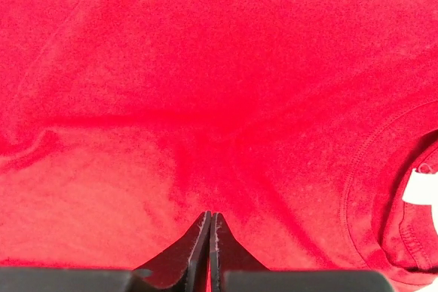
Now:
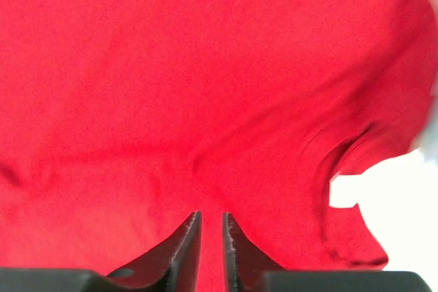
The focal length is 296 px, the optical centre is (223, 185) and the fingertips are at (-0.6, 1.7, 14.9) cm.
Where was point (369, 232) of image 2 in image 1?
[434, 236]
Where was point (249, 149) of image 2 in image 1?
[305, 130]
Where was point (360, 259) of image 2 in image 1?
[418, 266]
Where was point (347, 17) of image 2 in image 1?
out of view
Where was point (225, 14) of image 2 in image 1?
out of view
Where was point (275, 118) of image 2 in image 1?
[344, 95]
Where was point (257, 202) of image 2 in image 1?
[306, 194]
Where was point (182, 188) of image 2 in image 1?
[215, 169]
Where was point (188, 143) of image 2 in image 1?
[225, 117]
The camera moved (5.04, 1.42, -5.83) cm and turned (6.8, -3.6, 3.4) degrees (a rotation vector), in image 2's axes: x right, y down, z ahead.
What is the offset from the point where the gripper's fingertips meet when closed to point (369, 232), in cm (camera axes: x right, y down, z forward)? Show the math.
In image 1: (434, 236)
Lens distortion: small
Without the rotation = (434, 236) rotated by (-6.8, 3.6, -3.4) degrees = (474, 262)
Shift in x = 474 − 369 = 105 px
Pixels from centre = 474 − 223 = 251 px
Depth = (focal length × move right − pixels from centre × move ahead) ÷ shift = (296 × 5.04 − 251 × (-5.83)) ÷ 105 = (1491.84 − (-1463.33)) ÷ 105 = 2955.17 ÷ 105 = 28.1 cm
Right of the camera = (x − centre x) × depth ÷ focal length = (369 − 223) × 28.1 ÷ 296 = 13.9 cm
Down from the camera = (y − centre y) × depth ÷ focal length = (232 − 185) × 28.1 ÷ 296 = 4.5 cm
From the fingertips = (right, down, depth) − fingertips = (13.9, 4.5, 28.1) − (-0.6, 1.7, 14.9) = (14.5, 2.8, 13.2) cm
Would closing now pinch that exact spot? no
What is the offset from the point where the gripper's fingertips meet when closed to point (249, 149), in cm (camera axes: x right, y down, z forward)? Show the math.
In image 1: (305, 130)
Lens distortion: small
Without the rotation = (305, 130) rotated by (-6.8, 3.6, -3.4) degrees = (322, 160)
Shift in x = 322 − 249 = 73 px
Pixels from centre = 322 − 223 = 99 px
Depth = (focal length × move right − pixels from centre × move ahead) ÷ shift = (296 × 5.04 − 99 × (-5.83)) ÷ 73 = (1491.84 − (-577.17)) ÷ 73 = 2069.01 ÷ 73 = 28.3 cm
Right of the camera = (x − centre x) × depth ÷ focal length = (249 − 223) × 28.3 ÷ 296 = 2.5 cm
Down from the camera = (y − centre y) × depth ÷ focal length = (149 − 185) × 28.3 ÷ 296 = -3.4 cm
From the fingertips = (right, down, depth) − fingertips = (2.5, -3.4, 28.3) − (-0.6, 1.7, 14.9) = (3.1, -5.1, 13.4) cm
Would closing now pinch that exact spot? no
